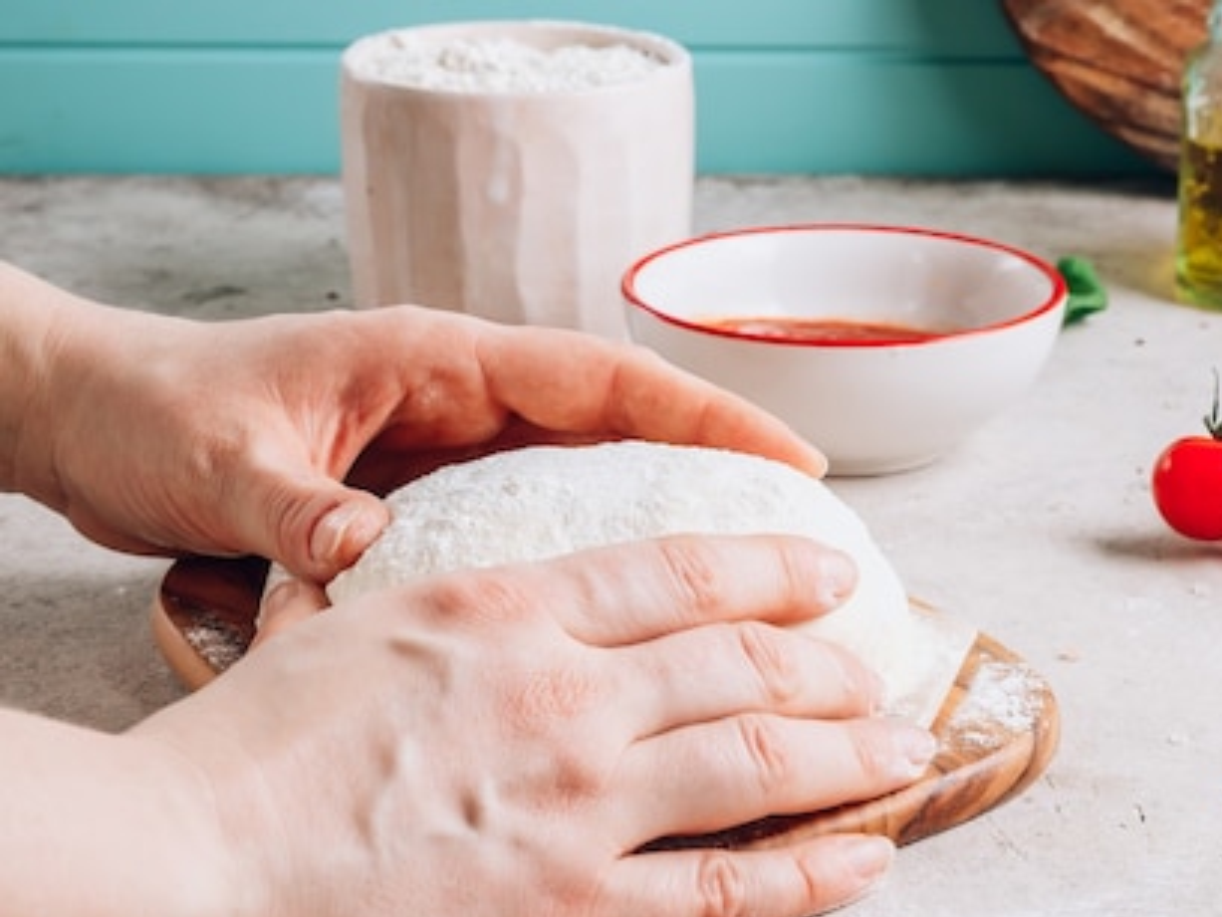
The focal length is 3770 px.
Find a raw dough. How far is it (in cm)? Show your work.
Pixel: (634, 512)
Opposite edges: (395, 494), (897, 577)
Size in the image = √((897 - 395)² + (577 - 494)²) = 509 px
Physical size ≈ 12.9 cm
Distance = focal length · physical size / size in the image = 3770 · 12.9 / 509 = 95.5 cm
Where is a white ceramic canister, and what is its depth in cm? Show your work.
Pixel: (515, 165)
Opposite edges: (345, 186), (694, 147)
Size in the image = √((694 - 345)² + (186 - 147)²) = 351 px
Physical size ≈ 11.5 cm
Distance = focal length · physical size / size in the image = 3770 · 11.5 / 351 = 123.5 cm
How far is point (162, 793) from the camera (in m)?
0.821
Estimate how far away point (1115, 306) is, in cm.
137.8
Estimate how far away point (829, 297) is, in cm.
124.6
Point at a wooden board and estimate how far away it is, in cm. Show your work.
Pixel: (951, 793)
Opposite edges: (153, 613), (1041, 766)
Size in the image = √((1041 - 153)² + (766 - 613)²) = 901 px
Physical size ≈ 23.2 cm
Distance = focal length · physical size / size in the image = 3770 · 23.2 / 901 = 97.1 cm
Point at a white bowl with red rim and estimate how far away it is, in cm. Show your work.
Pixel: (855, 330)
Opposite edges: (625, 306), (1050, 350)
Size in the image = √((1050 - 625)² + (350 - 306)²) = 427 px
Physical size ≈ 13.4 cm
Distance = focal length · physical size / size in the image = 3770 · 13.4 / 427 = 118.3 cm
